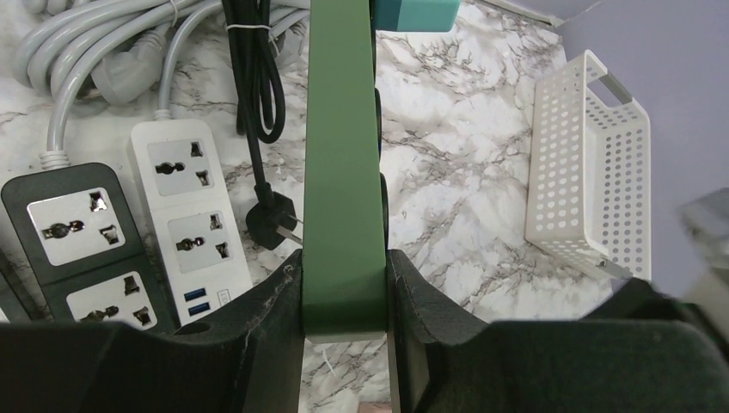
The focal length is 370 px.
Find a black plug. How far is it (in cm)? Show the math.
Pixel: (272, 215)
Opposite edges: (253, 239), (283, 195)
Span in the image = sqrt((283 - 253)^2 + (239 - 195)^2) = 53 px
Real span: about 4.1 cm
Depth = focal length * real span / span in the image = 370 * 4.1 / 53 = 28.6 cm
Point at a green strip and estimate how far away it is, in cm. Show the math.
Pixel: (342, 290)
Opposite edges: (305, 170), (378, 170)
Span in the image = 378 - 305 = 73 px
Real span: about 2.5 cm
Depth = focal length * real span / span in the image = 370 * 2.5 / 73 = 12.7 cm
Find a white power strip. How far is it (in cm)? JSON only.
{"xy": [173, 154], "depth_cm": 23.5}
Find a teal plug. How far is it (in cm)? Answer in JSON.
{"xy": [431, 21], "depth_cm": 21.5}
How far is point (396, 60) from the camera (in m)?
0.412
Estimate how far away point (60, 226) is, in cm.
18.9
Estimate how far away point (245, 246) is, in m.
0.285
